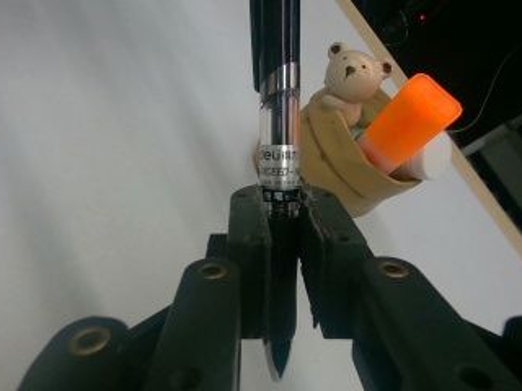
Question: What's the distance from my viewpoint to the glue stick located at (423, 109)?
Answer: approx. 14.3 cm

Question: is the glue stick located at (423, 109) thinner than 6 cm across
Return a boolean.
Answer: true

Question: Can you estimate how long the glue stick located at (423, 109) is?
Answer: approx. 4.6 cm

